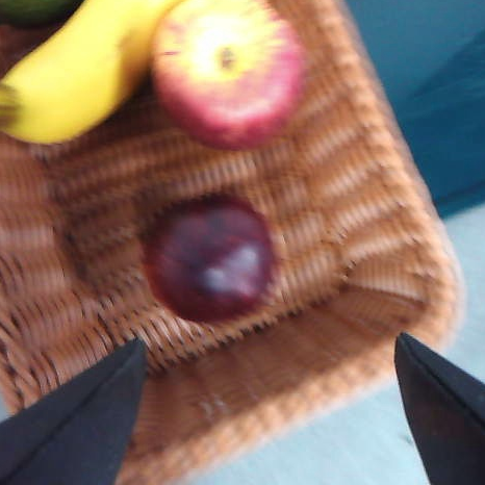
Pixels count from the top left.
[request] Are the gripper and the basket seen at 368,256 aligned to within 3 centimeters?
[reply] No
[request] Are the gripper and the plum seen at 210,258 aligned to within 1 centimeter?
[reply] No
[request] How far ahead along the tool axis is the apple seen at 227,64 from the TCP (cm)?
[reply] 11.2 centimeters
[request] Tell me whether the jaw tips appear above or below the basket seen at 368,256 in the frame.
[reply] Below
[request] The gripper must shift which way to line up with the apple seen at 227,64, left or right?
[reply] Left
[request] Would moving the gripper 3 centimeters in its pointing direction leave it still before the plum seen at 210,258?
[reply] Yes
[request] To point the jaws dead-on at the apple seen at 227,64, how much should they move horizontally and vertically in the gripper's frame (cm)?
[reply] Left 2.0 centimeters, up 6.9 centimeters
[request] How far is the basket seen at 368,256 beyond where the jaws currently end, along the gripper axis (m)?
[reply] 0.124 meters
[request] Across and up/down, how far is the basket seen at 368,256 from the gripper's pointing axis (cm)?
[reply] Right 5.0 centimeters, down 2.6 centimeters
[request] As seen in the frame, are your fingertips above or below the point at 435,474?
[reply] Above
